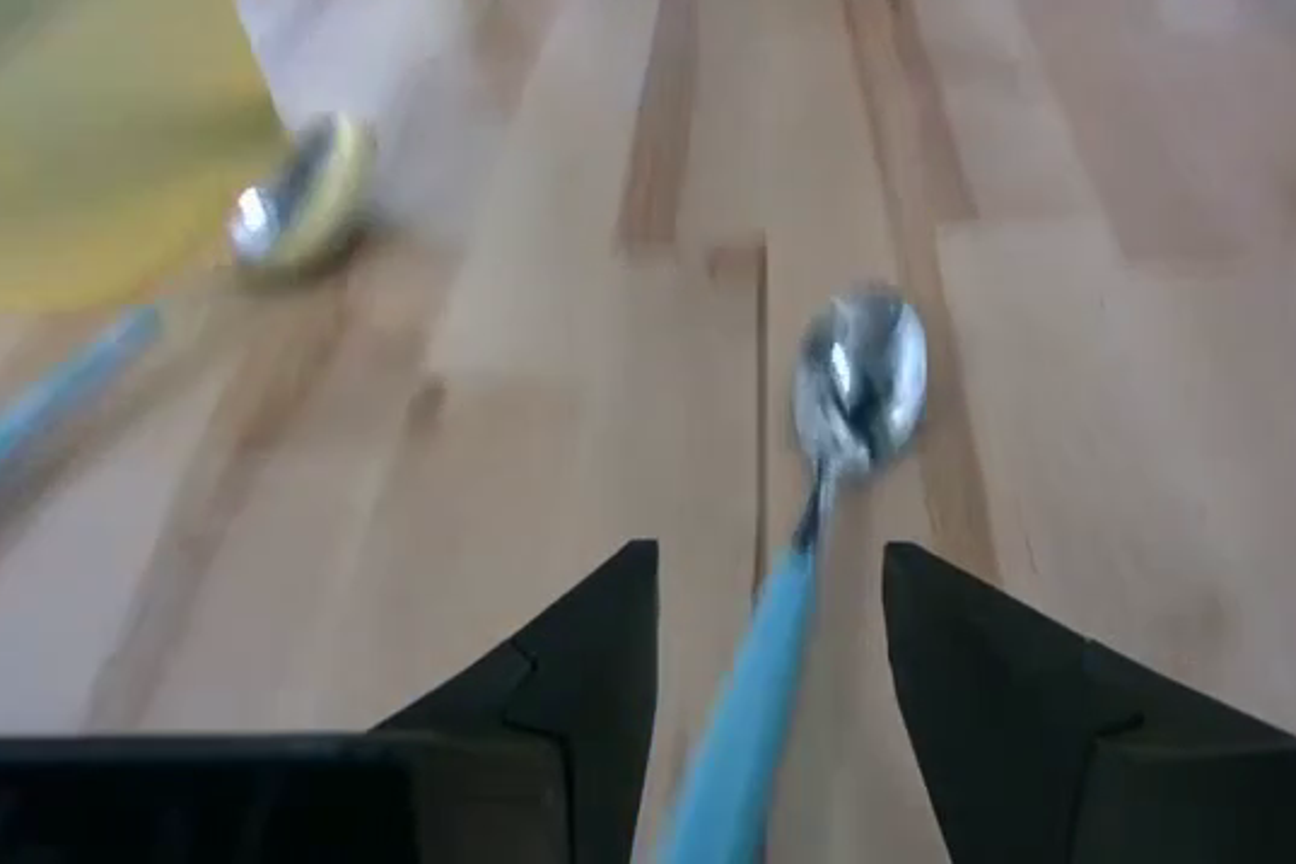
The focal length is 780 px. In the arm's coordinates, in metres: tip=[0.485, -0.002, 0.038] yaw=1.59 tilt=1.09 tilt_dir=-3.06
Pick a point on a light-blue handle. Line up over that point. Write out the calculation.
Light-blue handle: at (766, 628)
Spot straight below the gripper: (785, 680)
Error right in the picture ≈ -0.003 m
Error up in the picture ≈ 0.010 m
Picture right, in the arm's axes = (cos(yaw), sin(yaw)) = (cos(1.59), sin(1.59)) = (-0.019, 1.000)
Picture up, in the arm's axes = (-sin(yaw), cos(yaw)) = (-1.000, -0.019)
Move = error right · picture right + error up · picture up = -0.003 · (-0.019, 1.000) + 0.010 · (-1.000, -0.019) = (-0.010, -0.003) m
New position = tip + move = (0.485, -0.002) + (-0.010, -0.003) = (0.475, -0.005) m
Distance to move = √((-0.010)² + (-0.003)²) = 0.010 m
Lined up before moving (within 0.02 m)? 0.010 < 0.02, so yes
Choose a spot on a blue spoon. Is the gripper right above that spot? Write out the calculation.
Blue spoon: at (860, 380)
Spot straight below the gripper: (785, 680)
Error right in the picture ≈ 0.021 m
Error up in the picture ≈ 0.061 m
Picture right, in the arm's axes = (cos(yaw), sin(yaw)) = (cos(1.59), sin(1.59)) = (-0.019, 1.000)
Picture up, in the arm's axes = (-sin(yaw), cos(yaw)) = (-1.000, -0.019)
Move = error right · picture right + error up · picture up = 0.021 · (-0.019, 1.000) + 0.061 · (-1.000, -0.019) = (-0.061, 0.020) m
New position = tip + move = (0.485, -0.002) + (-0.061, 0.020) = (0.424, 0.018) m
Distance to move = √((-0.061)² + 0.020²) = 0.064 m
Lined up (within 0.02 m)? 0.064 ≥ 0.02, so no
